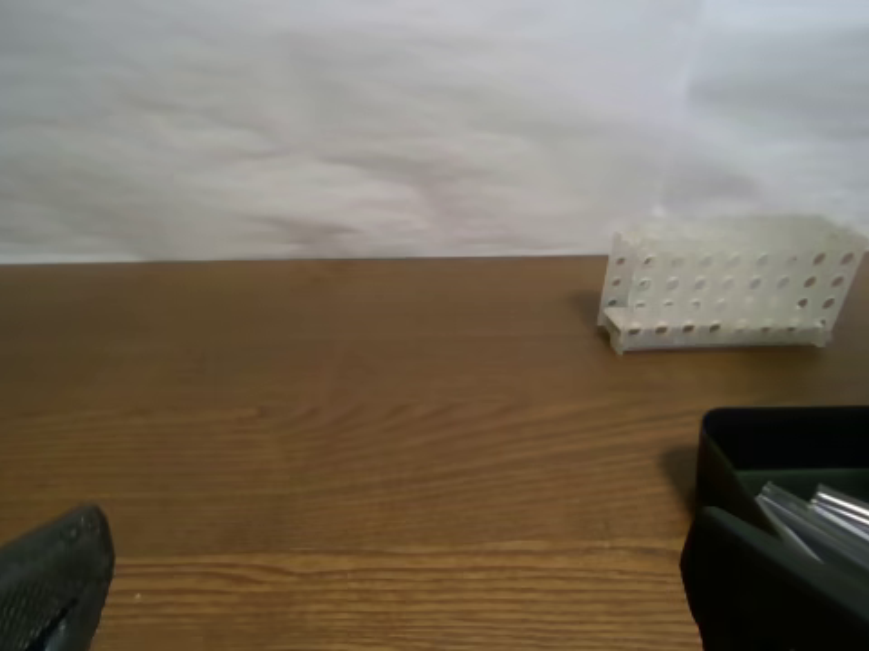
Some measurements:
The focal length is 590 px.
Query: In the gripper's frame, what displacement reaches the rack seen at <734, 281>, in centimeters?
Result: right by 25.1, down by 9.2 and forward by 35.3
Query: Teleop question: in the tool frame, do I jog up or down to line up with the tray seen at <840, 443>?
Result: down
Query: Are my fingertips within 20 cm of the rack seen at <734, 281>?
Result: no
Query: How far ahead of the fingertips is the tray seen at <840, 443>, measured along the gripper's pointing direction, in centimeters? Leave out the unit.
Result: 21.3
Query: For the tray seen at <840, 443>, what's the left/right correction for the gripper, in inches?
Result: right by 10.1
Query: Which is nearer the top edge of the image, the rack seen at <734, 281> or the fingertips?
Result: the rack seen at <734, 281>
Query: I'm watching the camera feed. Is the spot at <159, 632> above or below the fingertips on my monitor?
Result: below
